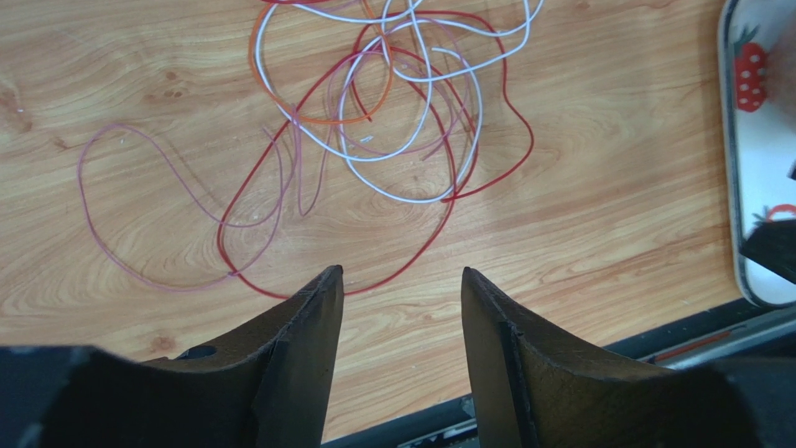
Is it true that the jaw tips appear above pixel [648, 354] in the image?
Yes

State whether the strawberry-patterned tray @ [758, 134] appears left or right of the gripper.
Right

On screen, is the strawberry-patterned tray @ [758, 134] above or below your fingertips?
Above

